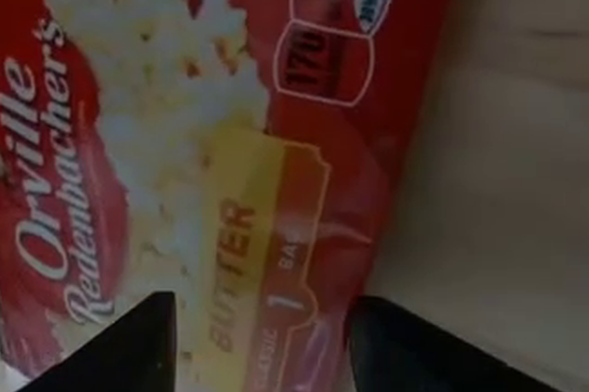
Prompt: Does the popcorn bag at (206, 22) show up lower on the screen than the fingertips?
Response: No.

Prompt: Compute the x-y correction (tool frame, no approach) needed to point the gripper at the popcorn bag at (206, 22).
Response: Left by 13 mm, then up by 53 mm.

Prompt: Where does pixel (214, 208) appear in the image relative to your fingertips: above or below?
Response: Above.

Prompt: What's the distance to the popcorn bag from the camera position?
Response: Approx. 102 mm.

